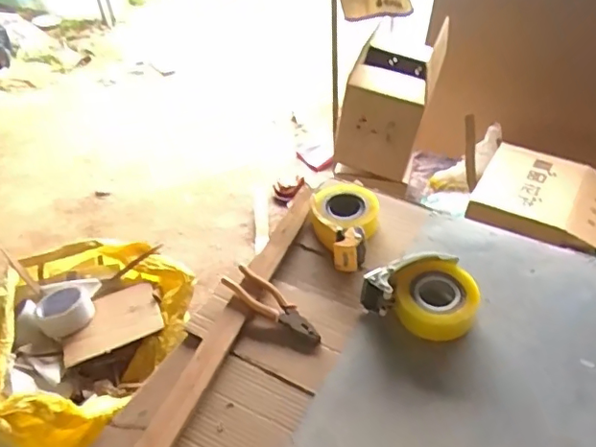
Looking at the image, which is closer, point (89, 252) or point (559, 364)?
point (559, 364)

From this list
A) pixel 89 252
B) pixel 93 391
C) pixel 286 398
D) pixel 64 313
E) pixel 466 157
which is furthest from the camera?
pixel 466 157

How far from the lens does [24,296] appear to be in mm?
1037

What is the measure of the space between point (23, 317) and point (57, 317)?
63mm

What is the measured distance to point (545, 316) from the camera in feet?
2.836

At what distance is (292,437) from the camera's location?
0.733m

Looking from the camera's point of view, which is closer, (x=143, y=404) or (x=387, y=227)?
(x=143, y=404)

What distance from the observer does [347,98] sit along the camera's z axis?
1.577m

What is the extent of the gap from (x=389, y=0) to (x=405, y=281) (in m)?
0.963

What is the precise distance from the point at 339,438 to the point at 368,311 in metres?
0.218

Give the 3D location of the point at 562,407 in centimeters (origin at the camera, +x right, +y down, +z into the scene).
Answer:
(36.3, 25.2, 75.5)

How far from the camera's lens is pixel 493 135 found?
207.5 centimetres

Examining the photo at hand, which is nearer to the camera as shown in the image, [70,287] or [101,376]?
[101,376]

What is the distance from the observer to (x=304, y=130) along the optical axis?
2.536 metres

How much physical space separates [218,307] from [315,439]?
280mm

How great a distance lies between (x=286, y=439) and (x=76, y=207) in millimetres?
1860

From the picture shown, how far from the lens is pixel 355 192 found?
3.409ft

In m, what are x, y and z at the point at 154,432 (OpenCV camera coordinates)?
(-0.197, 0.288, 0.774)

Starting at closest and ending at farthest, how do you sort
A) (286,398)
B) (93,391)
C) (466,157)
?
(286,398) < (93,391) < (466,157)

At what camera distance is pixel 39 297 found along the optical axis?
103.4cm

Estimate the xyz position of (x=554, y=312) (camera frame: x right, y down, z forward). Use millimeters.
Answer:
(403, 140, 868)

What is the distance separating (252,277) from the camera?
3.033 feet

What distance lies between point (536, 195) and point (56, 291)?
1.416 metres
